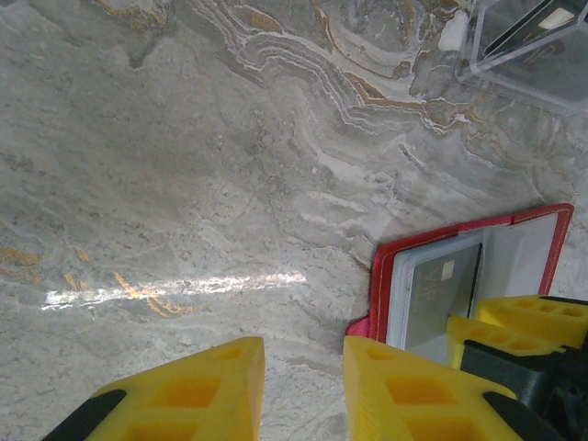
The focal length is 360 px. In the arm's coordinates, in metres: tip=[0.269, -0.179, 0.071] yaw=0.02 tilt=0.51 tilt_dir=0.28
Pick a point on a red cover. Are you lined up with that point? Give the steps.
Red cover: at (372, 326)
Where the gripper would land: (231, 267)
Error right in the image ≈ 0.072 m
Error up in the image ≈ -0.050 m
Image right, in the arm's axes = (cos(yaw), sin(yaw)) = (cos(0.02), sin(0.02)) = (1.000, 0.020)
Image up, in the arm's axes = (-sin(yaw), cos(yaw)) = (-0.020, 1.000)
Move = error right * image right + error up * image up = 0.072 * (1.000, 0.020) + (-0.050) * (-0.020, 1.000) = (0.073, -0.049) m
Target = tip + move = (0.269, -0.179) + (0.073, -0.049) = (0.342, -0.228) m
Length of the move = sqrt(0.073^2 + (-0.049)^2) = 0.088 m
Lined up (within 0.02 m)? 0.088 >= 0.02, so no
